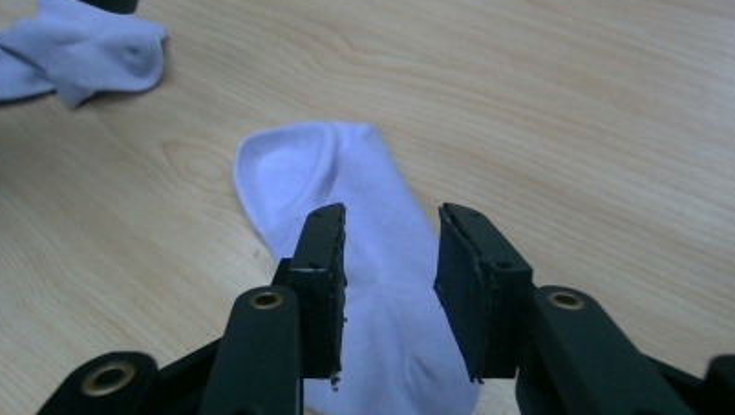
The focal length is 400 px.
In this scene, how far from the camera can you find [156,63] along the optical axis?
0.236m

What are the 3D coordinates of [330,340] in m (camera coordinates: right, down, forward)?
(-0.007, 0.025, 0.074)

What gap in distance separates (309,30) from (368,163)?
0.408 ft

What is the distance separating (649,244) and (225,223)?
18.8cm

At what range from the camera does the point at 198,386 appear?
0.062 metres

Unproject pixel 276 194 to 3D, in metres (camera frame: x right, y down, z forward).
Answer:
(-0.043, -0.006, 0.186)

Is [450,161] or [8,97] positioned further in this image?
[8,97]

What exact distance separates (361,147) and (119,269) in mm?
124

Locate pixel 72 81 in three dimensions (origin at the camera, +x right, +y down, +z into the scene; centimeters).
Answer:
(-17.3, -7.4, 22.8)

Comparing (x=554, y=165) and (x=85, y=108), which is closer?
(x=554, y=165)

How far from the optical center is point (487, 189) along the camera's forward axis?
0.622ft

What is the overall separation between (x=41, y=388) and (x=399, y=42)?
0.249 metres

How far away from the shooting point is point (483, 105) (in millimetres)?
220

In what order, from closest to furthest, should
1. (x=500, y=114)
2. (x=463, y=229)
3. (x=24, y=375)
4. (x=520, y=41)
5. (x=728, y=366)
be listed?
(x=728, y=366) < (x=463, y=229) < (x=24, y=375) < (x=500, y=114) < (x=520, y=41)

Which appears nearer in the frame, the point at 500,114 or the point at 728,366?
the point at 728,366

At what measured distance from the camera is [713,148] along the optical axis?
19.8 centimetres

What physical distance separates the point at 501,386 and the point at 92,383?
130mm

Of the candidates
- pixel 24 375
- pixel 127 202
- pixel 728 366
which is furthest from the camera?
pixel 127 202

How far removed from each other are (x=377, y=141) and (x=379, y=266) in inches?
2.68

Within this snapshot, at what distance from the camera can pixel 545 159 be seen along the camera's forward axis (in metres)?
0.198

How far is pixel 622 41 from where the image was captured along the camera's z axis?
0.246 m

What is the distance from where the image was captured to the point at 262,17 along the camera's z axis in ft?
0.903

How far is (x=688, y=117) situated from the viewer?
20.9cm
